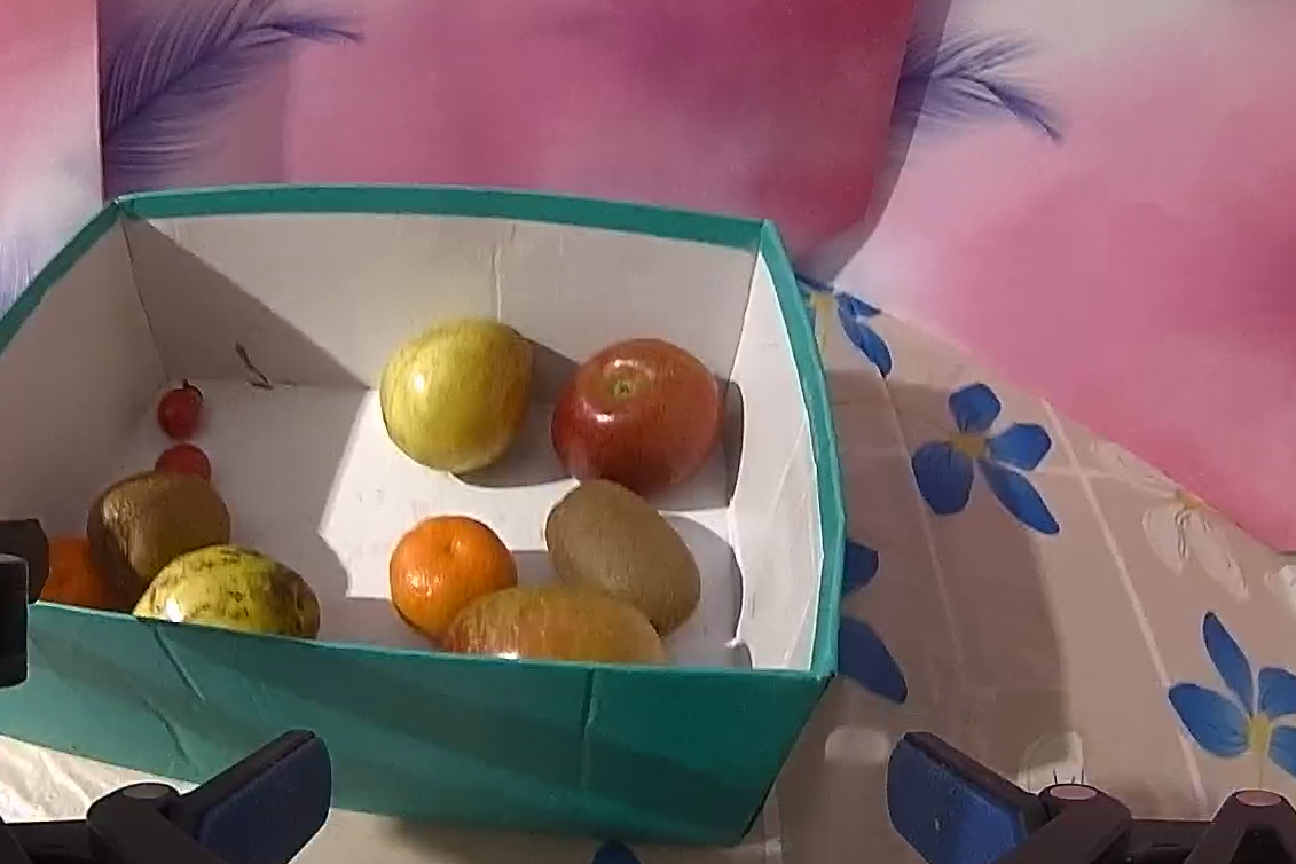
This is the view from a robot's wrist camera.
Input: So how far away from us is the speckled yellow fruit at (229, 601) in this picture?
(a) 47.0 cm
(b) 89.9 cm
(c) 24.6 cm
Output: c
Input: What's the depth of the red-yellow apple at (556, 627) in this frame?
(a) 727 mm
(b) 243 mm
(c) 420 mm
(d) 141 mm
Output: b
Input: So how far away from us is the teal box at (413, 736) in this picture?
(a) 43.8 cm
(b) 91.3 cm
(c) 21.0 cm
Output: c
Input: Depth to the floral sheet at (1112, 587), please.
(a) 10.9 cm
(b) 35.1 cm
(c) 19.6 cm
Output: b
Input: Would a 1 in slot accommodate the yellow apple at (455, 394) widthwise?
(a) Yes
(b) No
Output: b
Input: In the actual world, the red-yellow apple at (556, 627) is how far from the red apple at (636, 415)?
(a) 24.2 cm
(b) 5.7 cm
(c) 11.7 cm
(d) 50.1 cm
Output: c
